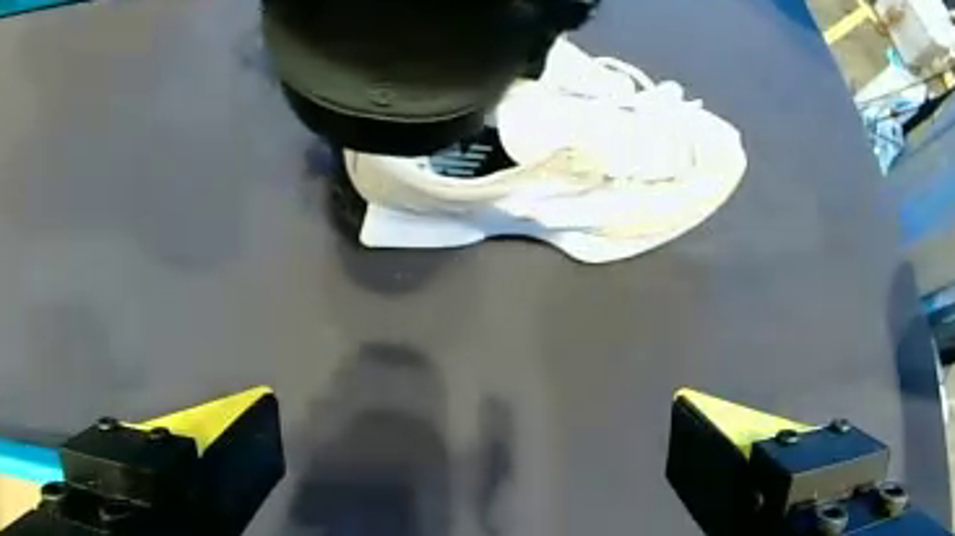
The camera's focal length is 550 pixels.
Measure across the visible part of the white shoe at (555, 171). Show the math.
True size ≈ 20.5 cm
Endpoints: (414, 246), (688, 102)
Size in the image = √((688 − 414)² + (246 − 102)²) = 310 px
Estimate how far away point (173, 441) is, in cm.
7.1
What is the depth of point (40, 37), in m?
0.39
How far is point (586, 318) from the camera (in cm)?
36.3
